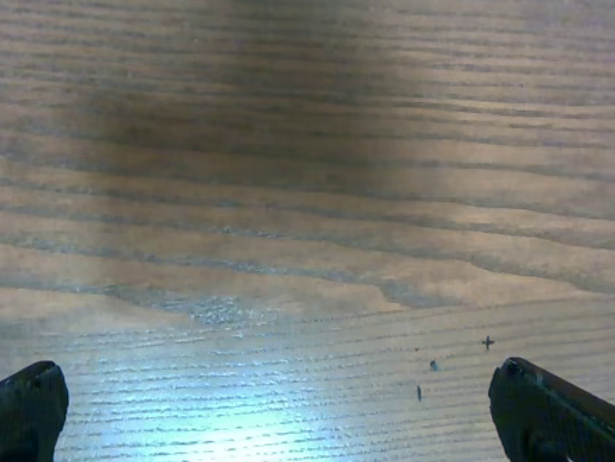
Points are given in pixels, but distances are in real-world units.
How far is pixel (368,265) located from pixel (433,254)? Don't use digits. Three centimetres.
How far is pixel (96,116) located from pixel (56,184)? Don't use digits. Three centimetres.
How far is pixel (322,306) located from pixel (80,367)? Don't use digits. Ten centimetres.
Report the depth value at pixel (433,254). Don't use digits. Twenty centimetres.
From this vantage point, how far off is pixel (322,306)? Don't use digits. Nineteen centimetres.
